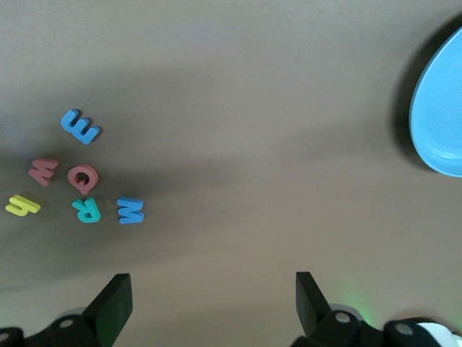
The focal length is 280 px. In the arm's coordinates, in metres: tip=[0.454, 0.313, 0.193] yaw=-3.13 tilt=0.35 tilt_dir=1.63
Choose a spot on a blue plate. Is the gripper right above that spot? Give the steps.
Blue plate: at (435, 116)
Where the gripper would land: (218, 150)
Error right in the picture: about 0.257 m
Error up in the picture: about 0.039 m
Picture right, in the arm's axes = (cos(yaw), sin(yaw)) = (cos(-3.13), sin(-3.13)) = (-1.000, -0.012)
Picture up, in the arm's axes = (-sin(yaw), cos(yaw)) = (0.012, -1.000)
Move = error right * picture right + error up * picture up = 0.257 * (-1.000, -0.012) + 0.039 * (0.012, -1.000) = (-0.257, -0.042) m
Target = tip + move = (0.454, 0.313) + (-0.257, -0.042) = (0.197, 0.271) m
Length of the move = sqrt((-0.257)^2 + (-0.042)^2) = 0.260 m
Lined up (within 0.02 m)? 0.260 >= 0.02, so no
